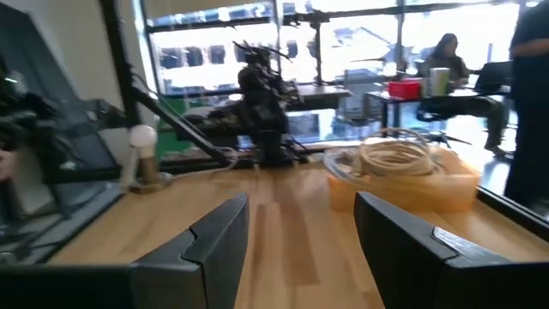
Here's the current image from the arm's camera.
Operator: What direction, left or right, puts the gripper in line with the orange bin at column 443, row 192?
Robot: right
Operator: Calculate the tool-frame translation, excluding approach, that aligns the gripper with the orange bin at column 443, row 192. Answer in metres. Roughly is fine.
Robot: 0.26 right, then 0.16 down
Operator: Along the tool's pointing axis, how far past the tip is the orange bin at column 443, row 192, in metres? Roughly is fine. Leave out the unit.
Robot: 0.31
